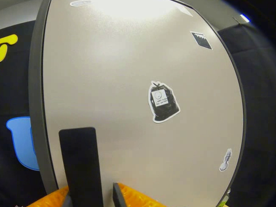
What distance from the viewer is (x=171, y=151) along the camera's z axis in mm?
155

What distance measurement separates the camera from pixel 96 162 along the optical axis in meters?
0.092

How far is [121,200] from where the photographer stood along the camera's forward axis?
8.6cm

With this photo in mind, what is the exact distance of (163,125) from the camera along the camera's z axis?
0.153 metres

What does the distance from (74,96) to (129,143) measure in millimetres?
77

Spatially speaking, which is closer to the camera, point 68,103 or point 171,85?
point 68,103

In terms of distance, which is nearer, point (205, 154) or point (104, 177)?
point (104, 177)

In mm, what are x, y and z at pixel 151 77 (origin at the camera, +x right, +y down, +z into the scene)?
(17, -34, 155)

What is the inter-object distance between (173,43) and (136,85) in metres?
0.103

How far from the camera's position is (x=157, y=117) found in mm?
150

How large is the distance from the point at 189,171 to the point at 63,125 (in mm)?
180

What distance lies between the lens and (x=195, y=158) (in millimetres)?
173

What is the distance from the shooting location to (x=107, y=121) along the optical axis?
0.422 feet

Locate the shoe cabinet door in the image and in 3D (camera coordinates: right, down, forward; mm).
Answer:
(134, 77), at (-3, -31, 146)

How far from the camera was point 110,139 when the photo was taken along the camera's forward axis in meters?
0.128

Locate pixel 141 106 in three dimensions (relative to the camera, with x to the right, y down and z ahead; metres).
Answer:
(0.004, 0.003, 0.145)

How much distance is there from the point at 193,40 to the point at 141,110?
0.182m

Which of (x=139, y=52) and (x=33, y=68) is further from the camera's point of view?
(x=139, y=52)
